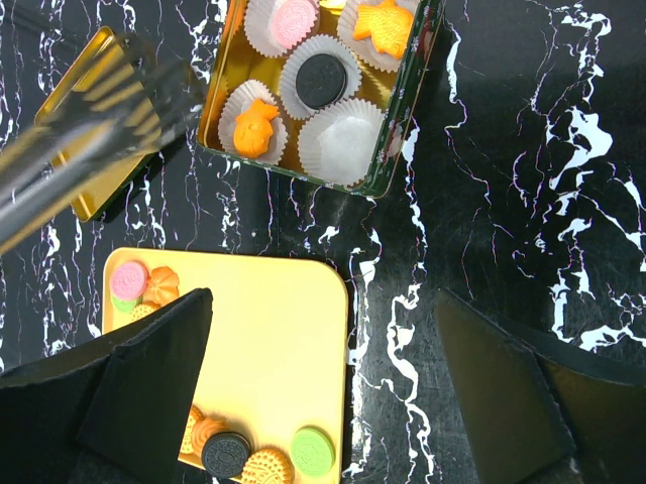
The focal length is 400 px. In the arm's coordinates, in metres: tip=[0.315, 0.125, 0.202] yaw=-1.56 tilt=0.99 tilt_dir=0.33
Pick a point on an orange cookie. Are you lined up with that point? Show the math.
Orange cookie: pixel (267, 466)
Going straight down, the gripper lands at: (426, 279)
Gap right in the picture ≈ -0.146 m
Gap up in the picture ≈ -0.174 m
Picture right, in the arm's axes = (cos(yaw), sin(yaw)) = (cos(-1.56), sin(-1.56)) = (0.011, -1.000)
Picture up, in the arm's axes = (-sin(yaw), cos(yaw)) = (1.000, 0.011)
Move = gap right × picture right + gap up × picture up = -0.146 × (0.011, -1.000) + (-0.174) × (1.000, 0.011) = (-0.176, 0.144) m
New position = tip + move = (0.315, 0.125) + (-0.176, 0.144) = (0.139, 0.269) m
Distance to move = √((-0.176)² + 0.144²) = 0.227 m
Lined up (within 0.02 m)? 0.227 ≥ 0.02, so no
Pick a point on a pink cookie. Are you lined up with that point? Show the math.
Pink cookie: pixel (128, 277)
Going straight down, the gripper lands at: (426, 279)
Gap right in the picture ≈ -0.326 m
Gap up in the picture ≈ 0.000 m
Picture right, in the arm's axes = (cos(yaw), sin(yaw)) = (cos(-1.56), sin(-1.56)) = (0.011, -1.000)
Picture up, in the arm's axes = (-sin(yaw), cos(yaw)) = (1.000, 0.011)
Move = gap right × picture right + gap up × picture up = -0.326 × (0.011, -1.000) + 0.000 × (1.000, 0.011) = (-0.004, 0.326) m
New position = tip + move = (0.315, 0.125) + (-0.004, 0.326) = (0.311, 0.451) m
Distance to move = √((-0.004)² + 0.326²) = 0.326 m
Lined up (within 0.02 m)? 0.326 ≥ 0.02, so no
